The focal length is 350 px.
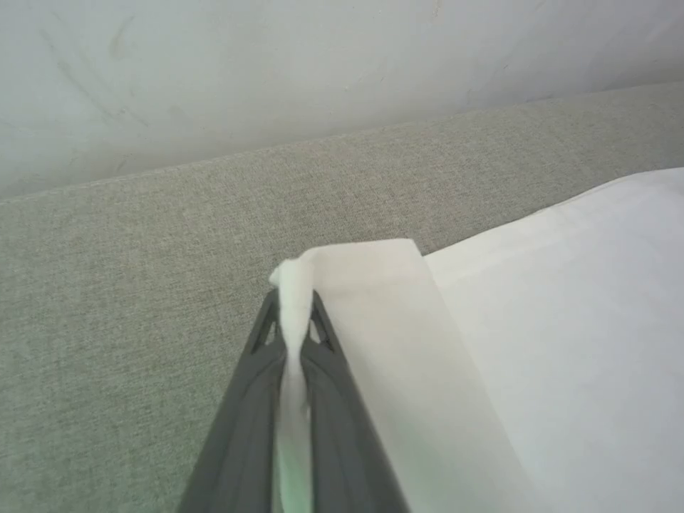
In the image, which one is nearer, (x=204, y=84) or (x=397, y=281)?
(x=397, y=281)

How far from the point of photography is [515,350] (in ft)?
0.481

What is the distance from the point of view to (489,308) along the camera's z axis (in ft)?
0.504

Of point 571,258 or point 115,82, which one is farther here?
point 115,82

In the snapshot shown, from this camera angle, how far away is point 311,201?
16.7 centimetres

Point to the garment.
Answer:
(564,299)

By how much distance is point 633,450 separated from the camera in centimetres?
13.6

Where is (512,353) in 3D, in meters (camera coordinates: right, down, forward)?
(0.068, 0.039, 0.145)

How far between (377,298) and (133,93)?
239 mm

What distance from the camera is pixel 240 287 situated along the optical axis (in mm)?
137

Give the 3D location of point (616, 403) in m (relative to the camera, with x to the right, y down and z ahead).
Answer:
(0.110, 0.059, 0.144)

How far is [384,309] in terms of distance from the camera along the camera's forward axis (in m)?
0.146

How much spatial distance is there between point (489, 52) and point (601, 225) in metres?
0.237

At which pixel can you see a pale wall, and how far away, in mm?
(206, 85), 265 mm

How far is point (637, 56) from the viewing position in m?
0.442

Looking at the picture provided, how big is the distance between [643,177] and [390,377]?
208 mm

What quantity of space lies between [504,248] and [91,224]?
186 mm

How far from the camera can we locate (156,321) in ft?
0.404

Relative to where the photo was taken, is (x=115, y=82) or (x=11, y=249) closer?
(x=11, y=249)
